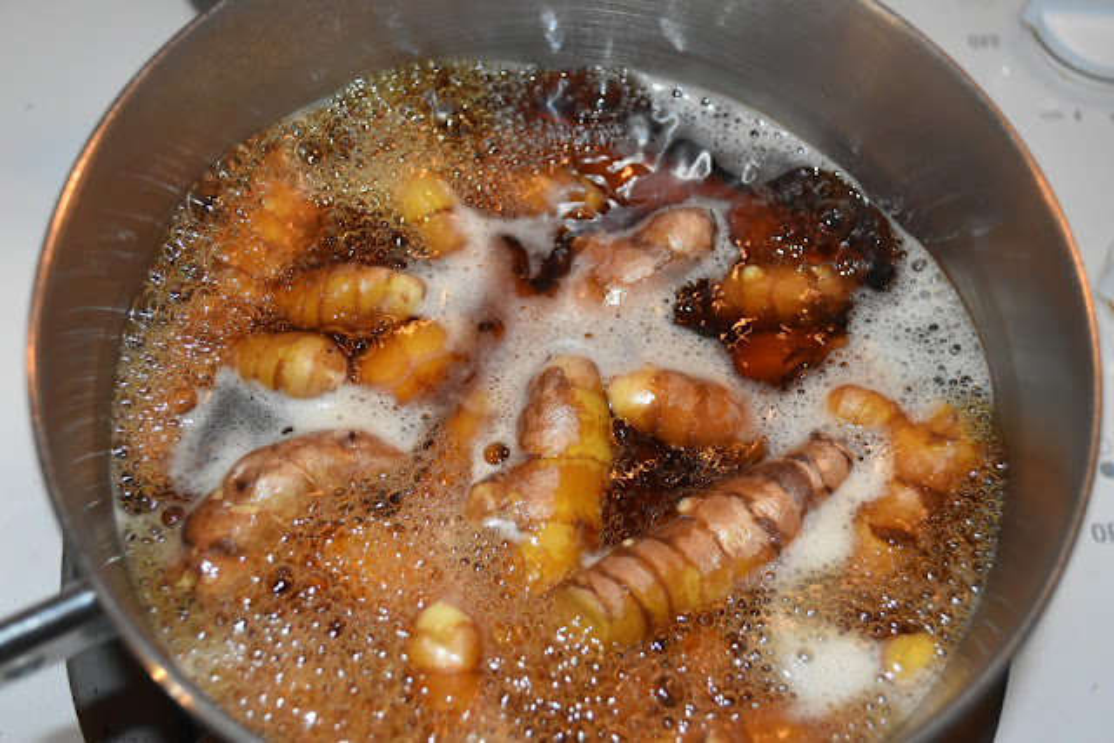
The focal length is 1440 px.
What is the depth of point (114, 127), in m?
0.28
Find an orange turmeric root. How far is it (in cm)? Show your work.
Pixel: (702, 545)
Endpoints: (570, 625), (848, 455)
Span in the image = sqrt((848 - 570)^2 + (625 - 455)^2) = 326 px
True span: about 6.3 cm
Distance from the camera = focal length * true span / span in the image = 1440 * 6.3 / 326 = 27.8 cm
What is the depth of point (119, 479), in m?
0.29
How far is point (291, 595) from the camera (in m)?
0.28
